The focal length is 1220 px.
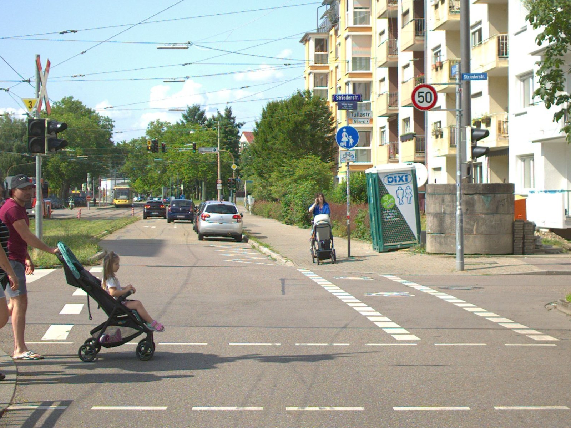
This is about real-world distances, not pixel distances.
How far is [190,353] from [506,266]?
1635cm

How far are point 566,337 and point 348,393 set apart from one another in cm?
475

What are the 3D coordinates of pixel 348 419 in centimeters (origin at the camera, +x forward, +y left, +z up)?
(818, -42, -136)

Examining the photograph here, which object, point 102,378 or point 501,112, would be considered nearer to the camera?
point 102,378

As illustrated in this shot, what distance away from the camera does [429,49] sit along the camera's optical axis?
202 feet

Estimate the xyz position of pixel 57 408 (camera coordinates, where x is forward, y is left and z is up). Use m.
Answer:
(8.60, 1.61, -1.36)

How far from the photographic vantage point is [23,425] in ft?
26.1

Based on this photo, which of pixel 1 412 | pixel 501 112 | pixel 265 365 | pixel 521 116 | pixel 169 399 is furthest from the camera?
pixel 501 112

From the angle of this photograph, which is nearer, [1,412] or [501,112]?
[1,412]

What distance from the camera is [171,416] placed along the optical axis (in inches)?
326

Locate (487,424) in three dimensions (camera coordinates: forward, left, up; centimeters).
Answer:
(805, -133, -137)

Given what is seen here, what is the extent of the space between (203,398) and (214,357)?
7.84 feet

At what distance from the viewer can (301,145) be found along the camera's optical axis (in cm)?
7988

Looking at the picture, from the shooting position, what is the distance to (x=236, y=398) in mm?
9044

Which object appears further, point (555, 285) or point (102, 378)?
point (555, 285)

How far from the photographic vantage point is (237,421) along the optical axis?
8.04 metres

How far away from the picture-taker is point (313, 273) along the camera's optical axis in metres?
25.6

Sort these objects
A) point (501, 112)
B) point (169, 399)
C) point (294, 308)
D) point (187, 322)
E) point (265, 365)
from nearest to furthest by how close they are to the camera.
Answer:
point (169, 399)
point (265, 365)
point (187, 322)
point (294, 308)
point (501, 112)

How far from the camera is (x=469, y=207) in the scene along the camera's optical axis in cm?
2967

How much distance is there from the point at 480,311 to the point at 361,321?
7.45 ft

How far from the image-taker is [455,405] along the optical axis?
874 cm

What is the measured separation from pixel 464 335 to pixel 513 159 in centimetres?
3413

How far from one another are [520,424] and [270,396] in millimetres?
2011
